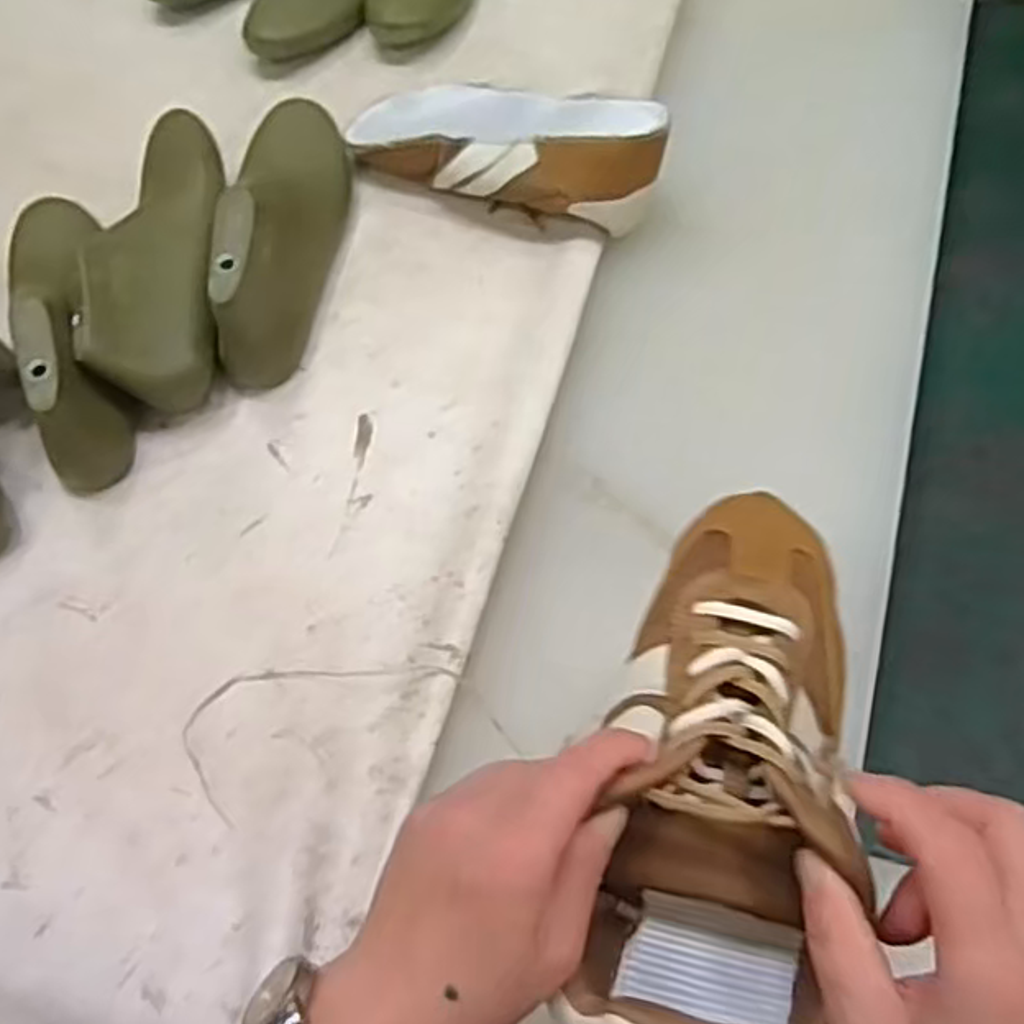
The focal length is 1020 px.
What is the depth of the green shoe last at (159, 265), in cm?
78.2
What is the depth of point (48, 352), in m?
0.72
